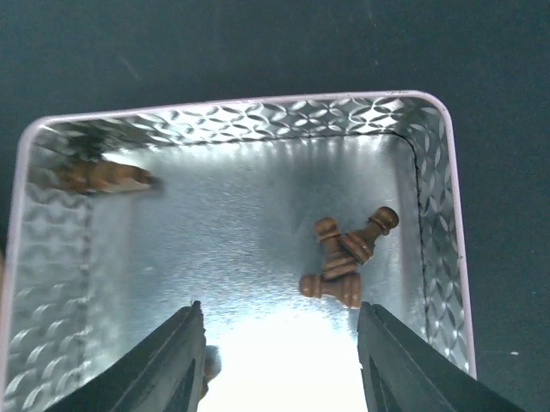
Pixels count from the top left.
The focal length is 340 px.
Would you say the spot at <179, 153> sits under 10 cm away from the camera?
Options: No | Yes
No
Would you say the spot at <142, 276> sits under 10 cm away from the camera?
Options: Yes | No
No
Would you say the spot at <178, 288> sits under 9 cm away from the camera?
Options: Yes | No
No
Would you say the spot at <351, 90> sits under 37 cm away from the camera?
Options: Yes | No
Yes
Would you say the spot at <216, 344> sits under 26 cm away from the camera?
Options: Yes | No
Yes
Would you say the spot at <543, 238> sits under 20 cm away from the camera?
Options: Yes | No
Yes
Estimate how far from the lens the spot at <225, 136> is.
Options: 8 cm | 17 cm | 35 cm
17 cm
